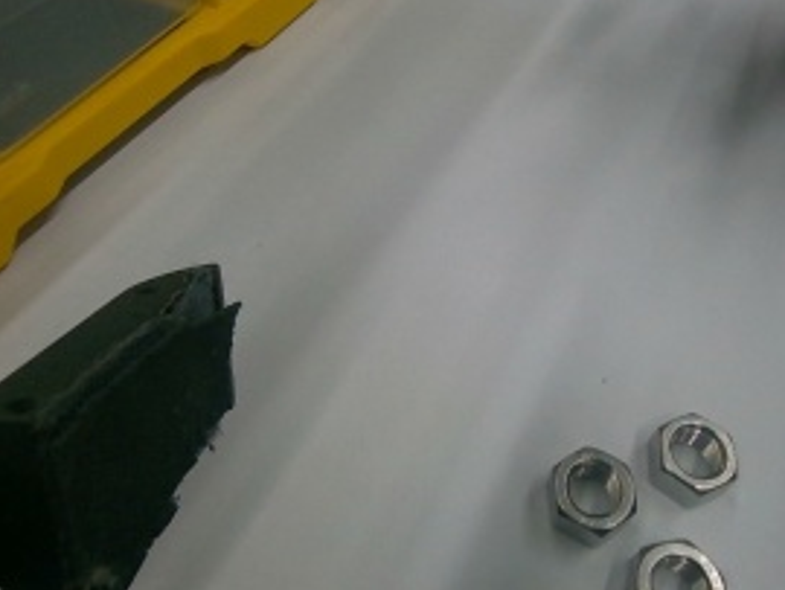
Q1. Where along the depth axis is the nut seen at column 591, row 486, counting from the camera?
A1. The nut seen at column 591, row 486 sits 0.172 m from the camera.

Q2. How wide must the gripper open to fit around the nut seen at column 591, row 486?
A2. The span of the nut seen at column 591, row 486 from edge to edge is 0.022 m.

